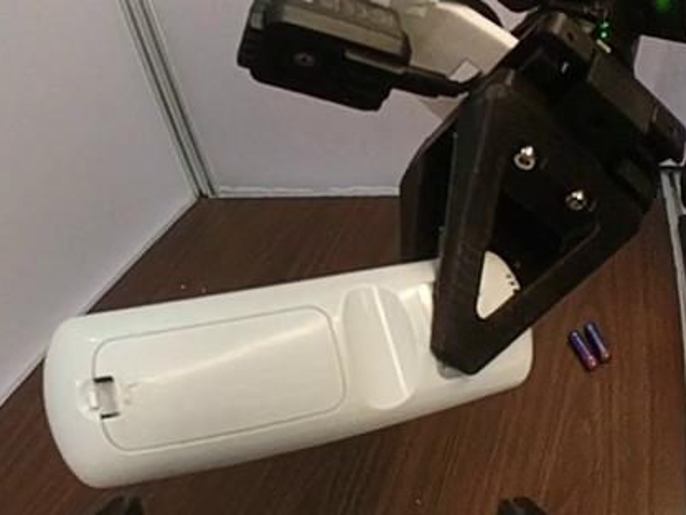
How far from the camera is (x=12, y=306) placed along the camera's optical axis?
62.4cm

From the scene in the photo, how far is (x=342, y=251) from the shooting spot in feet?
2.207

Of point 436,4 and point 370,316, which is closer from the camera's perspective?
point 370,316

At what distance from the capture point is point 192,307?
0.136 metres

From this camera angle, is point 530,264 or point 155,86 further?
point 155,86

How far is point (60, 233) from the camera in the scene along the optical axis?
69.3cm

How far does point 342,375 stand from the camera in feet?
0.455

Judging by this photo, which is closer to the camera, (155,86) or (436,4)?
(436,4)

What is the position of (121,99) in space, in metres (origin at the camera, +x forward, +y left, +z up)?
(0.781, 0.339, 0.241)

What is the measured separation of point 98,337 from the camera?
0.408 feet

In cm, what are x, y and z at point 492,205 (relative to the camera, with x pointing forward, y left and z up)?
(15.2, -4.2, 1.4)

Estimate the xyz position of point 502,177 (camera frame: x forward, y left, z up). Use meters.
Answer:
(0.153, -0.045, 0.023)

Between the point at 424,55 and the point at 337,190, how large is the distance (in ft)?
2.053

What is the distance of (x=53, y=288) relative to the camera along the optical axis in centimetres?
68.3

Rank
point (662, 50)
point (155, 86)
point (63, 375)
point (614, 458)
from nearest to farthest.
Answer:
point (63, 375)
point (614, 458)
point (662, 50)
point (155, 86)

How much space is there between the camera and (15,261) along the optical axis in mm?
628

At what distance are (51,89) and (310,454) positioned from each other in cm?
58.8

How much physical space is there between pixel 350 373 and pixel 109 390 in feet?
0.196

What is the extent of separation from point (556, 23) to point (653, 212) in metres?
0.526

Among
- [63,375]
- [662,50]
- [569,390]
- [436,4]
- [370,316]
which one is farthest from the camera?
[662,50]

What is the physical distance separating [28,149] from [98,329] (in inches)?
25.32

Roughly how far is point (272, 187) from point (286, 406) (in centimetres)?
78.3

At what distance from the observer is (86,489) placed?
447mm
